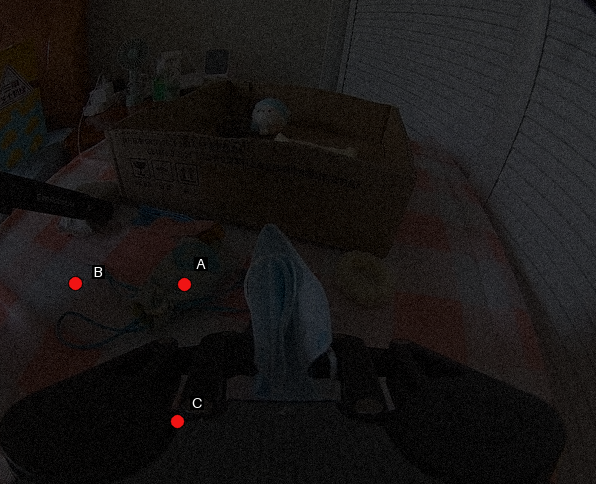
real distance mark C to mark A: 120 mm.
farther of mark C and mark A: Mark A.
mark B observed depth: 173 mm.
